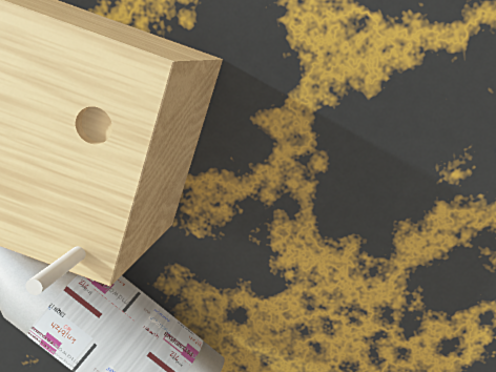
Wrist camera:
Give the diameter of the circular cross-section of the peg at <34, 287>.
6 millimetres
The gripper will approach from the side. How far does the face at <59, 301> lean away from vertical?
59 deg
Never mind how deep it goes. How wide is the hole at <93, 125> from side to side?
14 millimetres
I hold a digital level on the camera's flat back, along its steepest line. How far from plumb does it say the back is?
72 deg
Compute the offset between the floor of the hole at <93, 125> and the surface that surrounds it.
5 millimetres
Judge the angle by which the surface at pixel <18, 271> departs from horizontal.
34 deg
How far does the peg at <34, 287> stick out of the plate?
29 millimetres
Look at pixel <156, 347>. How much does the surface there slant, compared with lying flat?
55 deg
